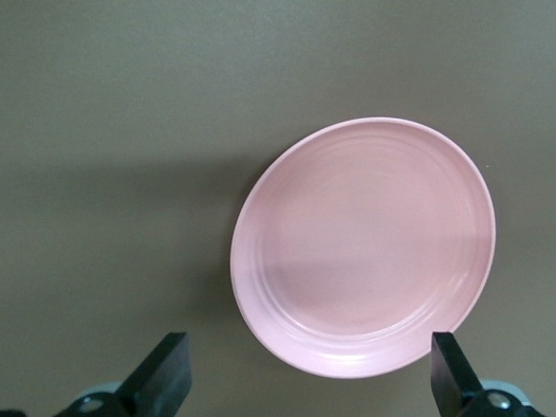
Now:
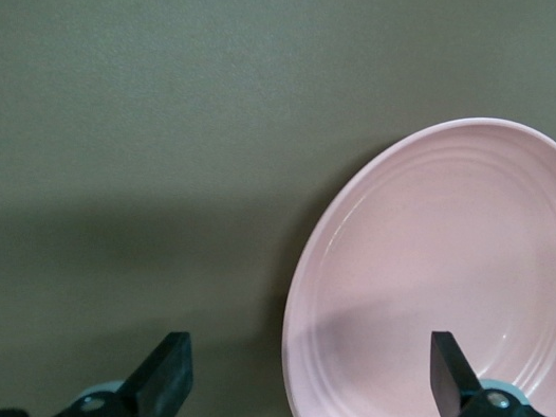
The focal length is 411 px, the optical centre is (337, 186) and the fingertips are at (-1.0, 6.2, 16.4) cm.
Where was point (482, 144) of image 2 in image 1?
[394, 135]
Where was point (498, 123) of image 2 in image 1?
[408, 124]
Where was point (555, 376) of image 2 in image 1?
[448, 308]
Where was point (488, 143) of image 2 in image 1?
[399, 135]
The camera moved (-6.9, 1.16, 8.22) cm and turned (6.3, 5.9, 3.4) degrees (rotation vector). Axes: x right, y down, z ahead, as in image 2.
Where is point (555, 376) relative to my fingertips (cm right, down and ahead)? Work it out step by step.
Match in image 1: (448, 308)
Lens distortion: small
Without the rotation = (448, 308) rotated by (-6.3, -5.9, -3.4) degrees = (415, 350)
Parallax in x = 415 - 555 = -140 px
Pixels from centre = 415 - 337 = 78 px
Depth = (focal length * move right - pixels from centre * move ahead) / parallax = (411 * (-6.9) - 78 * 8.22) / (-140) = (-2835.9 - 641.16) / (-140) = -3477.06 / (-140) = 24.8 cm
Right of the camera: about 13.3 cm
Down from the camera: about 11.6 cm
From the fingertips = (right, down, depth) - fingertips = (13.3, 11.6, 24.8) - (-1.0, 6.2, 16.4) = (14.3, 5.4, 8.4) cm
Is that point where the fingertips would close? no
